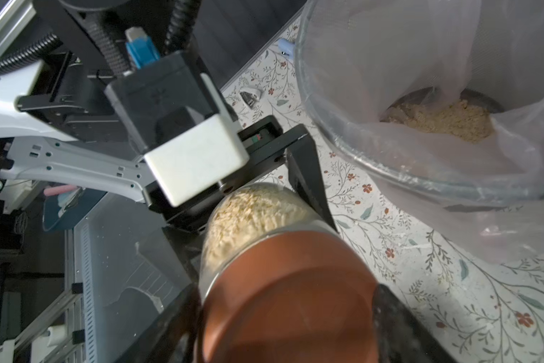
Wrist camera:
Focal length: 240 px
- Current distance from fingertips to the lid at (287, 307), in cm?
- 1.6 centimetres.
